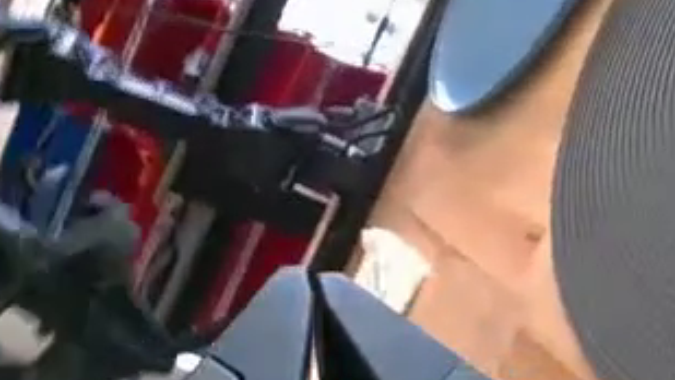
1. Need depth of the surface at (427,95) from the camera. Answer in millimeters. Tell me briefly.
The depth of the surface at (427,95) is 762 mm.
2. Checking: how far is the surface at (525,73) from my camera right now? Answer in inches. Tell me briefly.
Looking through the camera, the surface at (525,73) is about 22 in away.
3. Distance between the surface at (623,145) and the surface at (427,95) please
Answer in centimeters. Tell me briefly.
The surface at (623,145) and the surface at (427,95) sit about 37 cm from each other.
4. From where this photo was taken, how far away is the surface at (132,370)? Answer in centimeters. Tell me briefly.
The surface at (132,370) has a depth from the camera of 54 cm.
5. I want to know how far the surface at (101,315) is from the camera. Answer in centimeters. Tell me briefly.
The camera is separated from the surface at (101,315) by 51 cm.
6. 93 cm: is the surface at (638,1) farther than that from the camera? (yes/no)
no
